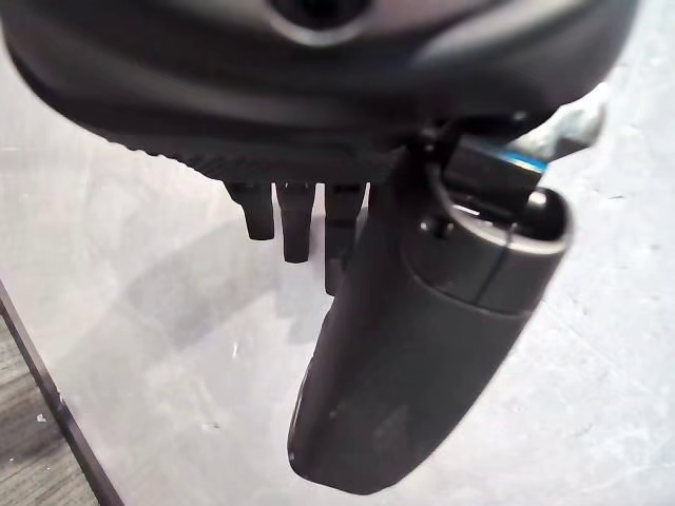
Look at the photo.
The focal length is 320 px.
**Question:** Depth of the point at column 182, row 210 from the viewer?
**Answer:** Around 22.8 cm

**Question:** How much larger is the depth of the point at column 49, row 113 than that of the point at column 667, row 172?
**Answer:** Around 19.1 cm

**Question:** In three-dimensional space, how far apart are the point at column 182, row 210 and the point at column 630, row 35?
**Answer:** Around 24.4 cm

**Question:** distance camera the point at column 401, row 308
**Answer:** Around 6.2 cm

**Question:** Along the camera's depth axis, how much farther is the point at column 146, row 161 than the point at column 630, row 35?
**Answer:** Around 14.0 cm

